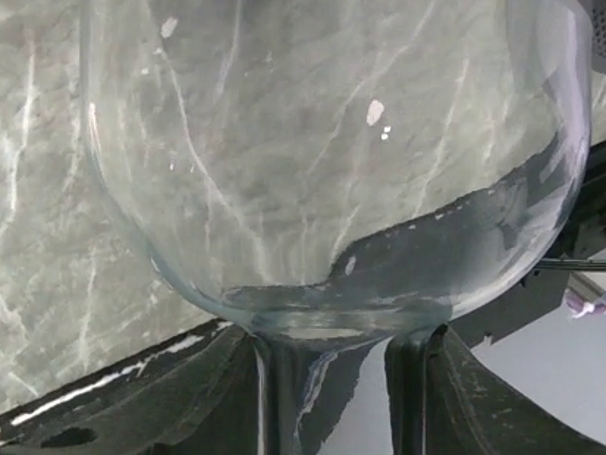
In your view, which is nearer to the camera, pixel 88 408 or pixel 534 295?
pixel 88 408

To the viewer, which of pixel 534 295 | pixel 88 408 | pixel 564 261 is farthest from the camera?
pixel 534 295

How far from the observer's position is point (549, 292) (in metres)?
0.412

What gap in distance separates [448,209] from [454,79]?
1.9cm

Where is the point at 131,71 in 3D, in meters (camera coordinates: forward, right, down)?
(0.093, -0.024, -0.022)

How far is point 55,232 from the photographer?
22.5cm

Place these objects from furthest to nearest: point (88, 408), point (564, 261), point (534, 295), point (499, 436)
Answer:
point (534, 295) > point (564, 261) > point (88, 408) > point (499, 436)

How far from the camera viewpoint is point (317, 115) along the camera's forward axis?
85mm

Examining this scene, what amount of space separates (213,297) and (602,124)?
315mm

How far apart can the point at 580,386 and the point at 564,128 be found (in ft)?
1.674

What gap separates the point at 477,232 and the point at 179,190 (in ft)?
0.147

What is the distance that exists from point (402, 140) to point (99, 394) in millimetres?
222

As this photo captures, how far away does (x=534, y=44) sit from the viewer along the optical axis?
9.1cm

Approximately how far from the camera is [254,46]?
0.273 feet

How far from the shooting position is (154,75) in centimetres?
9.0

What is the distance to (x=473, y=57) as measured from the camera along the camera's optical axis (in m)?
0.086

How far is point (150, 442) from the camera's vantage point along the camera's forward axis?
0.242ft

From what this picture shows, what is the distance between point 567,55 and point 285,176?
49 millimetres

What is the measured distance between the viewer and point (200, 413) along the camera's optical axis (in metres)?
0.085

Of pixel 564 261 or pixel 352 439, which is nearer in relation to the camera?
pixel 352 439

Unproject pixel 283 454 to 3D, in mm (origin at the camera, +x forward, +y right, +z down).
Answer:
(111, -3, 40)

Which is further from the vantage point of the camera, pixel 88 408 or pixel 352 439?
pixel 88 408

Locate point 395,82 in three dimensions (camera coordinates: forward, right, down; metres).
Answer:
(0.084, 0.012, -0.019)
